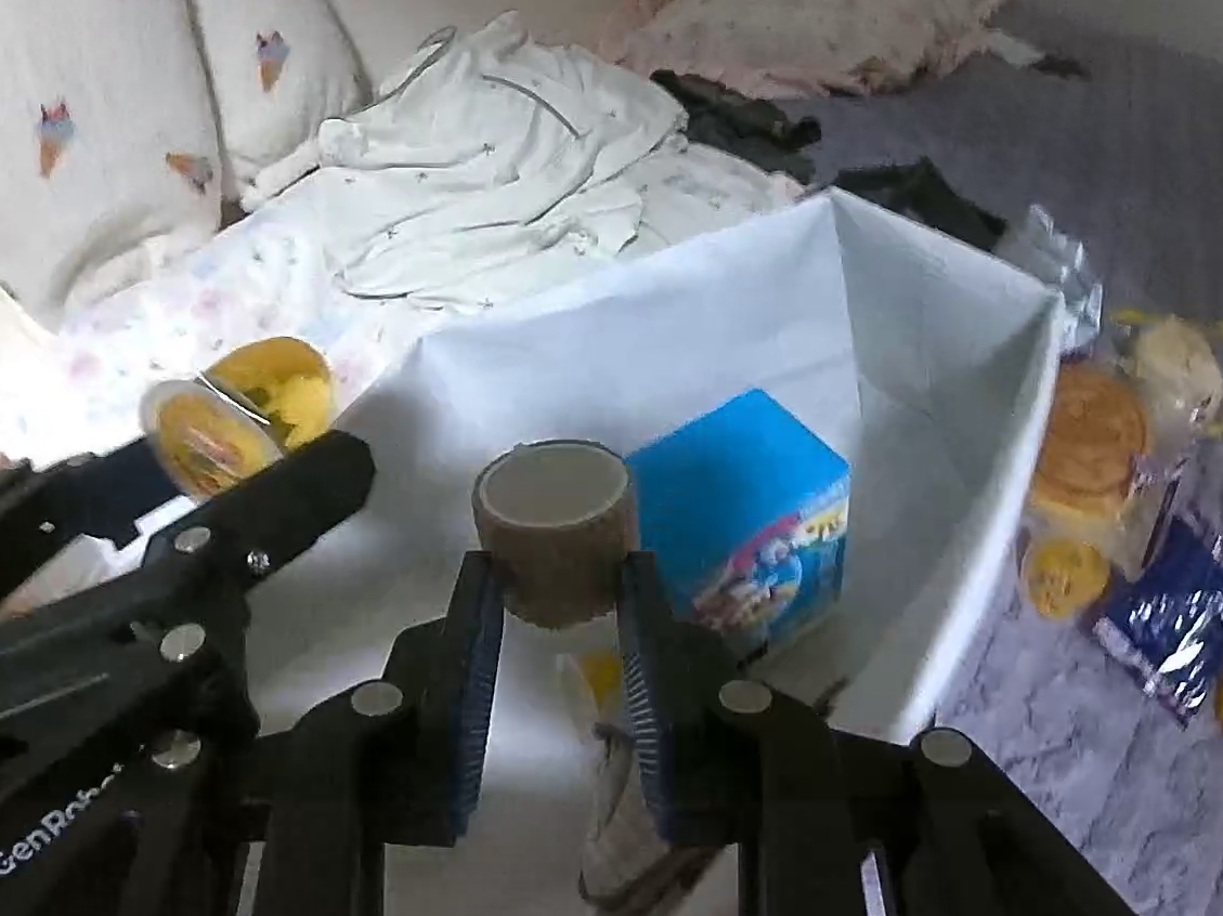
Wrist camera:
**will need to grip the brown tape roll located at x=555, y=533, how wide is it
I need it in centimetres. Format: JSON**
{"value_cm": 3.0}

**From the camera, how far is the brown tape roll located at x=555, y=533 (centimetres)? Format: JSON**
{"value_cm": 12.0}

